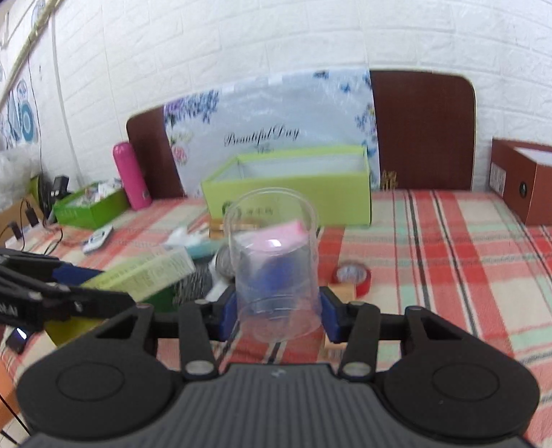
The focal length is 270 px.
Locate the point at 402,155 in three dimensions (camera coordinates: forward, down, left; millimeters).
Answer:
(476, -137, -249)

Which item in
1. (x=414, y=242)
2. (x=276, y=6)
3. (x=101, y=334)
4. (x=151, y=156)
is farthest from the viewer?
(x=151, y=156)

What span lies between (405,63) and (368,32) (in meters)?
0.093

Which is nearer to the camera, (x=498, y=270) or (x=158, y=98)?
(x=498, y=270)

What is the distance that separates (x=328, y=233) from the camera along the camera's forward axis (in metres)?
0.411

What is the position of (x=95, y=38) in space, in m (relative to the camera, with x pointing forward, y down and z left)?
(0.543, -0.586, 0.569)

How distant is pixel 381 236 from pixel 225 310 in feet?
1.083

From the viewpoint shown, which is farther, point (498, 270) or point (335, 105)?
point (335, 105)

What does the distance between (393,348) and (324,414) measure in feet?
0.708

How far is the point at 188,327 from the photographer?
7.7cm

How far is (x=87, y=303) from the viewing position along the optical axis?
0.368 ft

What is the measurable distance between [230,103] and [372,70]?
30.1 cm

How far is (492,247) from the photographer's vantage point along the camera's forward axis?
292 mm

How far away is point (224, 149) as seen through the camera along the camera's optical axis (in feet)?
1.930

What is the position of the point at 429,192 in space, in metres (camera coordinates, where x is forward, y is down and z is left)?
(0.456, -0.062, -0.298)

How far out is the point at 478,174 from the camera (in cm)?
44.9

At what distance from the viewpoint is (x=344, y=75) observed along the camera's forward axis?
0.439 meters

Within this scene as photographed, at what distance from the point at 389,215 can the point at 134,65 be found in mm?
729

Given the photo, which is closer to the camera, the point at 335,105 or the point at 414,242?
the point at 414,242

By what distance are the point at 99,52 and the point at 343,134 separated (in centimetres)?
77.2

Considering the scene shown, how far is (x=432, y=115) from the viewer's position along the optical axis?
1.371ft

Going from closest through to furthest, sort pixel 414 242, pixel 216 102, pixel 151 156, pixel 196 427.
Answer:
pixel 196 427 → pixel 414 242 → pixel 216 102 → pixel 151 156

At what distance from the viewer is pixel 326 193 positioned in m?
0.392
